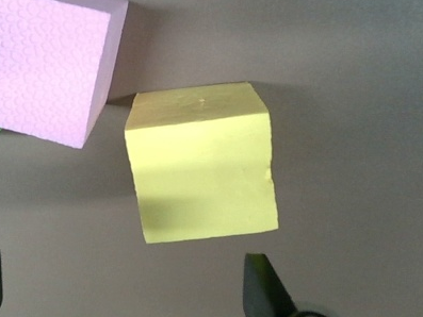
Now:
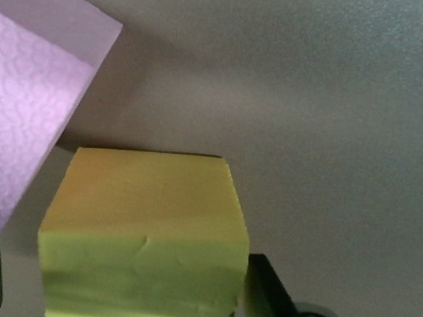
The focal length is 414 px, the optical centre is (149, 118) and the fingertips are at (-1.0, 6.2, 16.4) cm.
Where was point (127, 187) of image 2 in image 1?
[177, 104]
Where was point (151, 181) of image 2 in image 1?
[194, 99]
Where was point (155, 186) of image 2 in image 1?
[197, 101]
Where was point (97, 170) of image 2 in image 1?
[153, 101]
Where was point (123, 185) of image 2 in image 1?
[174, 104]
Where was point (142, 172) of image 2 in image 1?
[186, 97]
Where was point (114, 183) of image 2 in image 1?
[167, 104]
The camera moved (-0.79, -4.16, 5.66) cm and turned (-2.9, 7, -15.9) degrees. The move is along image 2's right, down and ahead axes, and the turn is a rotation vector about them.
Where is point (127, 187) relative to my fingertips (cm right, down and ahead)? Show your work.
Same point in image 1: (177, 104)
Lens distortion: small
Without the rotation = (177, 104) rotated by (2.9, -7, 15.9) degrees = (133, 84)
Parallax in y = 84 - 187 = -103 px
Pixels from centre = 84 - 118 = -34 px
Depth = (focal length * move down - pixels from centre * move ahead) / parallax = (414 * (-4.16) - (-34) * 5.66) / (-103) = (-1722.24 - (-192.44)) / (-103) = -1529.8 / (-103) = 14.9 cm
Right of the camera = (x - centre x) * depth / focal length = (127 - 149) * 14.9 / 414 = -0.8 cm
Down from the camera = (y - centre y) * depth / focal length = (187 - 118) * 14.9 / 414 = 2.5 cm
Offset = (right, down, depth) - fingertips = (-0.8, 2.5, 14.9) - (-1.0, 6.2, 16.4) = (0.2, -3.7, -1.5) cm
If I closed now, would that point be between the fingertips? no
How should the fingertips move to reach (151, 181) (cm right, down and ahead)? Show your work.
Same point in image 1: (194, 99)
Lens distortion: small
Without the rotation = (194, 99) rotated by (2.9, -7, 15.9) degrees = (150, 84)
Parallax in y = 84 - 181 = -97 px
Pixels from centre = 84 - 118 = -34 px
Depth = (focal length * move down - pixels from centre * move ahead) / parallax = (414 * (-4.16) - (-34) * 5.66) / (-97) = (-1722.24 - (-192.44)) / (-97) = -1529.8 / (-97) = 15.8 cm
Right of the camera = (x - centre x) * depth / focal length = (151 - 149) * 15.8 / 414 = 0.1 cm
Down from the camera = (y - centre y) * depth / focal length = (181 - 118) * 15.8 / 414 = 2.4 cm
Offset = (right, down, depth) - fingertips = (0.1, 2.4, 15.8) - (-1.0, 6.2, 16.4) = (1.1, -3.8, -0.6) cm
If I closed now, would that point be between the fingertips? no
